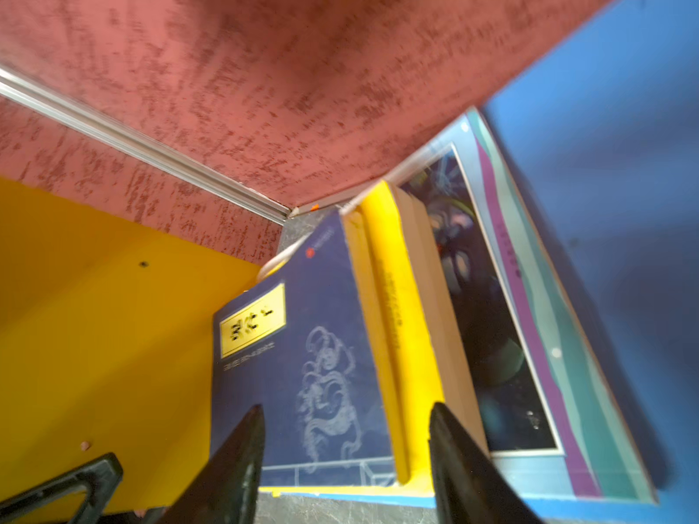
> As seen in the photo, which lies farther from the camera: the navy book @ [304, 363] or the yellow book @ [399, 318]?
The navy book
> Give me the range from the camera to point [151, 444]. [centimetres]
21.4 cm
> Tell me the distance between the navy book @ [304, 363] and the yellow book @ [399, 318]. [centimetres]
6.9 cm
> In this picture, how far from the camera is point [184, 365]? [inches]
9.8 in
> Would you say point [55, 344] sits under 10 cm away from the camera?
No
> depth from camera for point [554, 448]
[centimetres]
11.5 cm
